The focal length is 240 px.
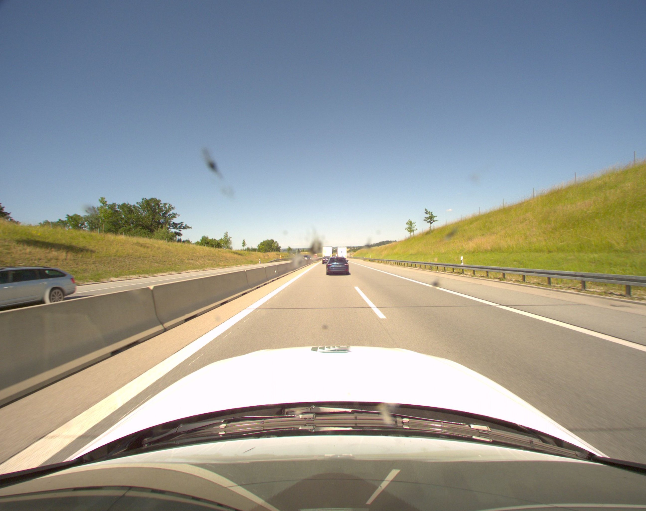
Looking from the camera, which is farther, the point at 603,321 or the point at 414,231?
the point at 414,231

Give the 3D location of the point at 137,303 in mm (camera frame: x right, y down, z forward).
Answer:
(-3818, 980, 4852)

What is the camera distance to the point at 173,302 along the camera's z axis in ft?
19.4

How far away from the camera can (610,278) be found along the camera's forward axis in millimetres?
8060

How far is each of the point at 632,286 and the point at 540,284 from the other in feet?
8.53

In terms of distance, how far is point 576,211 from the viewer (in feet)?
54.3

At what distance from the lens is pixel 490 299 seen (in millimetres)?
7983

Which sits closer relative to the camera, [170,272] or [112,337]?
[112,337]

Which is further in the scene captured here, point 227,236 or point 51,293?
point 227,236

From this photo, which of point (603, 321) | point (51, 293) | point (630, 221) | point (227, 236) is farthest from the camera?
point (227, 236)

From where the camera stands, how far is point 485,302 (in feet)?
24.8

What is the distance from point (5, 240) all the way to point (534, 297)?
34177 mm

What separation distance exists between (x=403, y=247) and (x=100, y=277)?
46007mm

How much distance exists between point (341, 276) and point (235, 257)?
4468 cm

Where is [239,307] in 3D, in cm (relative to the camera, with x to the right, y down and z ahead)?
(-273, 162, 754)

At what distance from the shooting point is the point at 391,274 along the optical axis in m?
18.7

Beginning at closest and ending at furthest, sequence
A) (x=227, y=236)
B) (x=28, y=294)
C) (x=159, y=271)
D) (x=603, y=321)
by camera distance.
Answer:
1. (x=603, y=321)
2. (x=28, y=294)
3. (x=159, y=271)
4. (x=227, y=236)

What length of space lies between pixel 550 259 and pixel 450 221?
31.1 meters

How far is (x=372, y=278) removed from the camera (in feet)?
52.6

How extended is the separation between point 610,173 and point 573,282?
18.7 metres

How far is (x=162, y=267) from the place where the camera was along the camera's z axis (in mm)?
29046

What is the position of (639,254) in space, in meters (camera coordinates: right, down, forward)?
(12.69, 0.02, 9.84)

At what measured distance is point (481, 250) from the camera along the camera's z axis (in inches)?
812
